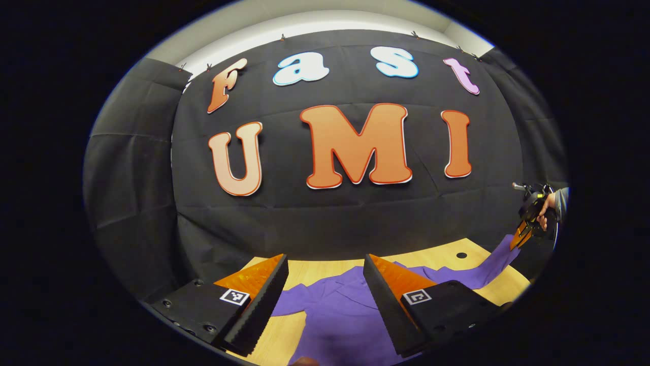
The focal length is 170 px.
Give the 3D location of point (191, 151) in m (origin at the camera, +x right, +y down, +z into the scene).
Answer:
(-0.740, -0.227, 0.655)

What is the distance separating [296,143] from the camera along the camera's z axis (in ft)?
1.900

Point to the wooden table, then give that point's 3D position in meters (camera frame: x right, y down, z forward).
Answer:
(447, 249), at (0.614, 0.350, 0.587)

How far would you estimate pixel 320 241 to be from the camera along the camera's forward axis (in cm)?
68.5

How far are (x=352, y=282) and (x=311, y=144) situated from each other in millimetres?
613

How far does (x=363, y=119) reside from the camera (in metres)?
0.526

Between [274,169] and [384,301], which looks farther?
[274,169]

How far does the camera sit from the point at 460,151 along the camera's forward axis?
482 millimetres

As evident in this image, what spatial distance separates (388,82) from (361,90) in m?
0.126

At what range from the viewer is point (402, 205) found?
0.585m

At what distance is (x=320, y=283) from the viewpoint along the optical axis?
1.732 ft

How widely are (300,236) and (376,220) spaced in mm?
337

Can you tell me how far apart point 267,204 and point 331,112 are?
1.602 ft

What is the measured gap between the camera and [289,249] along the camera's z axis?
28.37 inches

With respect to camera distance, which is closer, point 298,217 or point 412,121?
point 412,121

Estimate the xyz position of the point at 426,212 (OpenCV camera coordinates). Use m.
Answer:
(0.433, 0.117, 0.585)

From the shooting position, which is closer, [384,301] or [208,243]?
[384,301]

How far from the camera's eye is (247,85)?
566 millimetres

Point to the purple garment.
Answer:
[345,320]
